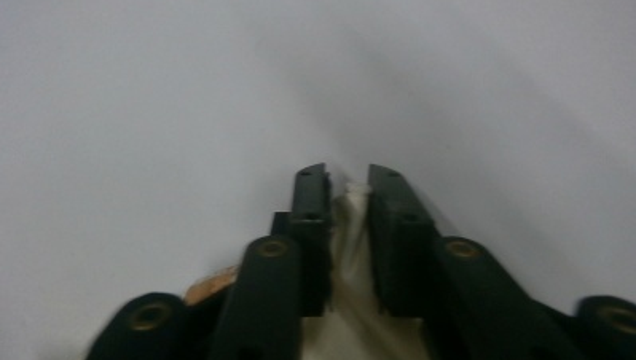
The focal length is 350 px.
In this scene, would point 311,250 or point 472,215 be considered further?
point 472,215

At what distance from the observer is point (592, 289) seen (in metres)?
0.101

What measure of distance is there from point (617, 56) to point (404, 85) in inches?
3.06

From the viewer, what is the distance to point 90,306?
0.103 meters

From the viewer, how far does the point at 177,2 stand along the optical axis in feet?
0.451

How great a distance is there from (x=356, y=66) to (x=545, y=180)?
7.4 cm

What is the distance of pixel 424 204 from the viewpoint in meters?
0.110

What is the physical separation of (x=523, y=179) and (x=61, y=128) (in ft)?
0.523

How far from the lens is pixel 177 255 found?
0.352 feet

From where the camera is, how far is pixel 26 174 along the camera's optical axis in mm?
117

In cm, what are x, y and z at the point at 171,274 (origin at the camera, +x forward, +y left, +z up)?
(10.6, 4.5, -2.9)

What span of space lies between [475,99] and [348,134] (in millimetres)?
47

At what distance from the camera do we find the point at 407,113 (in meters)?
0.120

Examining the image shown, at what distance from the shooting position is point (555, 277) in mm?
102

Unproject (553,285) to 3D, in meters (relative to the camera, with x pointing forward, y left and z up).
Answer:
(0.101, -0.068, -0.031)

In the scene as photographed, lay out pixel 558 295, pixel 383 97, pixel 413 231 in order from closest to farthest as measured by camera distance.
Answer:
pixel 413 231
pixel 558 295
pixel 383 97

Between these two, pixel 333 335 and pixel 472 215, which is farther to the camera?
pixel 472 215

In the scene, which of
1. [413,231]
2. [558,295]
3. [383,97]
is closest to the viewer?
[413,231]

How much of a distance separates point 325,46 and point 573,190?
96 millimetres

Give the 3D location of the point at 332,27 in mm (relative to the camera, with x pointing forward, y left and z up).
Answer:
(132, -5, 58)

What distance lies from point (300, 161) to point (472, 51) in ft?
0.249

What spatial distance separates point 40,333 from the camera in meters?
0.101

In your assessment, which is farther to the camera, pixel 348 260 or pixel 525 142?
pixel 525 142
